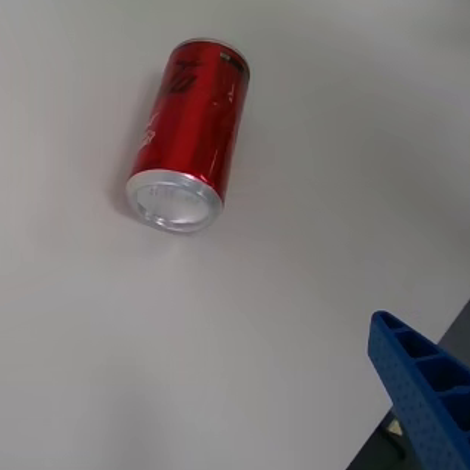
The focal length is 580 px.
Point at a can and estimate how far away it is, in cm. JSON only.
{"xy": [188, 135], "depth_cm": 29.8}
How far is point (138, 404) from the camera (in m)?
0.27
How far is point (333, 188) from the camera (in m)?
0.36
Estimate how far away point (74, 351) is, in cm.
27.8
